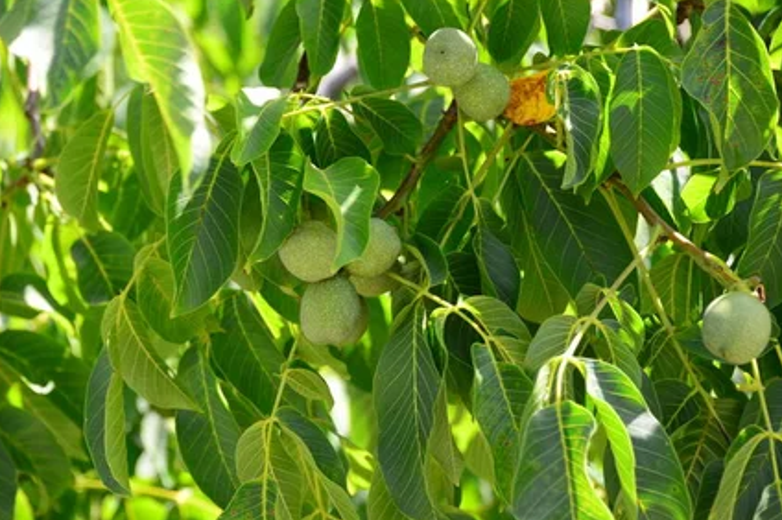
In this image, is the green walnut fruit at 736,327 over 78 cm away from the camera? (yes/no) yes
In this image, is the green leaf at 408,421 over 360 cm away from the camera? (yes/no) no
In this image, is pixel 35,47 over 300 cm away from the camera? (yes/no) no
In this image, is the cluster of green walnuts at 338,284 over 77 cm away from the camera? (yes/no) yes
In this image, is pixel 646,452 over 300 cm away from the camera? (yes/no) no
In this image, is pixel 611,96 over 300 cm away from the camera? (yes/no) no
